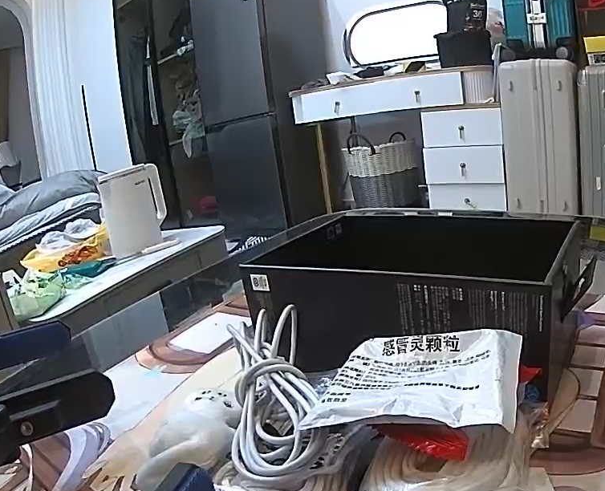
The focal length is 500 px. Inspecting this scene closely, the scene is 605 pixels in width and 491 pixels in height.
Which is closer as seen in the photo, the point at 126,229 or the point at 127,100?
the point at 126,229

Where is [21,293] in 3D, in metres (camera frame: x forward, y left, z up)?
(0.912, 0.599, -0.068)

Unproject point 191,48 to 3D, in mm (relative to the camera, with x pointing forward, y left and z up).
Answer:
(2658, 686, 1144)

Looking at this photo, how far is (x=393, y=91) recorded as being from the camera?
203.9 centimetres

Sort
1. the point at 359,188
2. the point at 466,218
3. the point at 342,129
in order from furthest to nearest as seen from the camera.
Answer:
the point at 342,129 > the point at 359,188 > the point at 466,218

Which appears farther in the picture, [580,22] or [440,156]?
[440,156]

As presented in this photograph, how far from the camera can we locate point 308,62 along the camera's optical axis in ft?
8.285

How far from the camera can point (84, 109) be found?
3.352 meters

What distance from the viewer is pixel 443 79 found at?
1900 millimetres

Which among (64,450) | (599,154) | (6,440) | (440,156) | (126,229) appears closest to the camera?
(6,440)

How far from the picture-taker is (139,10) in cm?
279.9

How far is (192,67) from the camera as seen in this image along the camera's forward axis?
9.122ft

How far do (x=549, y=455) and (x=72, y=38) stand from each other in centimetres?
397.0

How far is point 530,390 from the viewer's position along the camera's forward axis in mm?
196

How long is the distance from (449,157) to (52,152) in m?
2.937

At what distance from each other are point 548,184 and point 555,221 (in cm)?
169.5

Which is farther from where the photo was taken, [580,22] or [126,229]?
[580,22]

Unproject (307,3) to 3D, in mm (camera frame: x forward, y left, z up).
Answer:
(2493, 40, 1335)

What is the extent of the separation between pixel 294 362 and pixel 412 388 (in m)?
0.124

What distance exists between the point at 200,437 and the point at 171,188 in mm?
3067

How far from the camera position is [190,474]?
0.101 m

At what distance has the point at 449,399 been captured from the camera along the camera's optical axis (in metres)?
0.161

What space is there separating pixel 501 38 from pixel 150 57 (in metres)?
2.078
